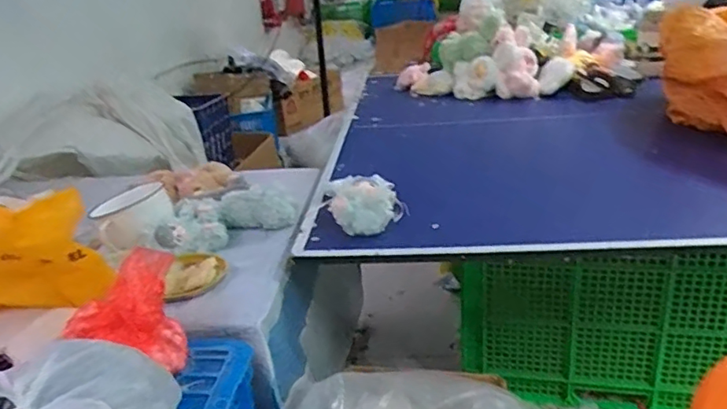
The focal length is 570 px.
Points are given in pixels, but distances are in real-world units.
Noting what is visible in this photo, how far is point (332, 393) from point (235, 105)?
85.28 inches

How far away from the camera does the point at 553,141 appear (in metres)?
1.562

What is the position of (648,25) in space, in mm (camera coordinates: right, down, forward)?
(911, -572, 1819)

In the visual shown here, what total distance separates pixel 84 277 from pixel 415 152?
2.906ft

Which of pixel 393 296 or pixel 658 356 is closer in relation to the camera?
pixel 658 356

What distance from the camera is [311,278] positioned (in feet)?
3.501

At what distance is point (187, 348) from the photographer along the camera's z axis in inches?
28.31

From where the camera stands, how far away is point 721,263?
3.561 feet

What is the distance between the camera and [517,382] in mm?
1270

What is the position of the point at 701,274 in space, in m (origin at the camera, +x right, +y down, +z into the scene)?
(0.651, 0.134, 1.097)

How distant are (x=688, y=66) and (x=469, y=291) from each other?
70.5 centimetres

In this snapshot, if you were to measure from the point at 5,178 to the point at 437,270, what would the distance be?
116.7 centimetres

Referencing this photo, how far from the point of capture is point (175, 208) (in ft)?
3.411

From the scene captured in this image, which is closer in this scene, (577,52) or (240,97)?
(577,52)

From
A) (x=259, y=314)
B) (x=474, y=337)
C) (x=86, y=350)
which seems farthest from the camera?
(x=474, y=337)

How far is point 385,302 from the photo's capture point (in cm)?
170.2

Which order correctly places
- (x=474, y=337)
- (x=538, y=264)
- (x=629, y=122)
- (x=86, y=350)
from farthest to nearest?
(x=629, y=122), (x=474, y=337), (x=538, y=264), (x=86, y=350)

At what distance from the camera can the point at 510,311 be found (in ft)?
4.003

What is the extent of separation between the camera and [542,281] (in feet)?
3.850

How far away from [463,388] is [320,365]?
337 millimetres

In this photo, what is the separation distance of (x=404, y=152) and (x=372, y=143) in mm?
103

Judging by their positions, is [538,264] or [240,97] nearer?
[538,264]

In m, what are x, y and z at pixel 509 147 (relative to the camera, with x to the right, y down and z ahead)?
(0.402, -0.157, 1.566)
